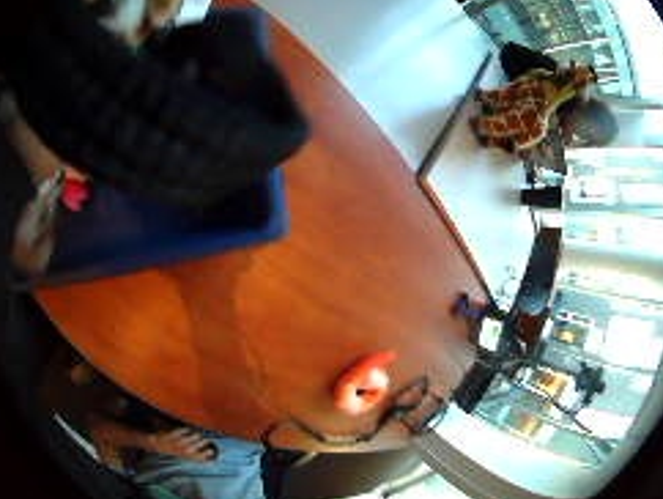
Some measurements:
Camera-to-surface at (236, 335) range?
27.6 cm.
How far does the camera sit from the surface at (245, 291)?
26.9 cm.
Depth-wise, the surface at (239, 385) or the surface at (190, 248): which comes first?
The surface at (190, 248).
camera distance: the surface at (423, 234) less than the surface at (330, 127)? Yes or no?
No.
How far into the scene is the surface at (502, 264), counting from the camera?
58.3 cm.
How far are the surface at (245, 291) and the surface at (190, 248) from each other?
13.5 cm.
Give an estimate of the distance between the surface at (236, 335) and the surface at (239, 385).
9.8 cm.
